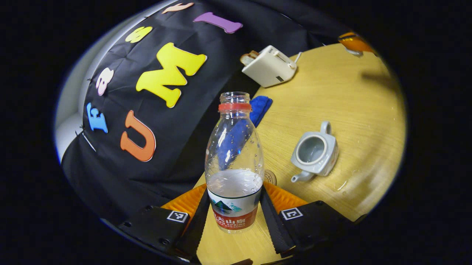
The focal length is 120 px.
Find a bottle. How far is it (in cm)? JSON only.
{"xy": [233, 155], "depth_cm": 9.3}
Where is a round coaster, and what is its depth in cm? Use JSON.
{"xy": [269, 175], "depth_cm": 21.3}
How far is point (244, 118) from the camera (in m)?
0.099
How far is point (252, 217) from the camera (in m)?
0.108
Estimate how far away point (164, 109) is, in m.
0.487
